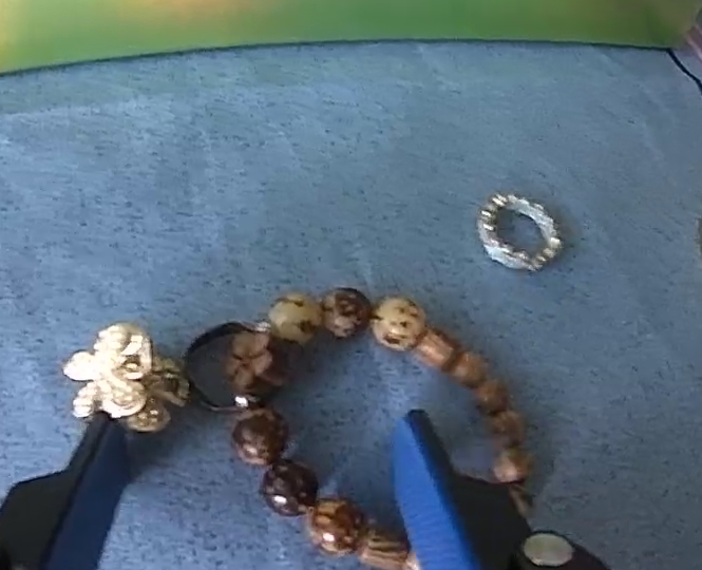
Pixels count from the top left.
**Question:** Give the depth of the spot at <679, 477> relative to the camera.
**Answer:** 13.8 cm

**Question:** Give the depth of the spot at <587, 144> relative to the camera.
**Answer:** 19.4 cm

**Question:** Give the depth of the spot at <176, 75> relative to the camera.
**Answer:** 18.2 cm

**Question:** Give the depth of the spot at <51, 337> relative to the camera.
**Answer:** 13.3 cm

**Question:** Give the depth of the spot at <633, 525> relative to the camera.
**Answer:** 13.1 cm

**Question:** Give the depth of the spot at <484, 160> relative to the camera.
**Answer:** 18.2 cm

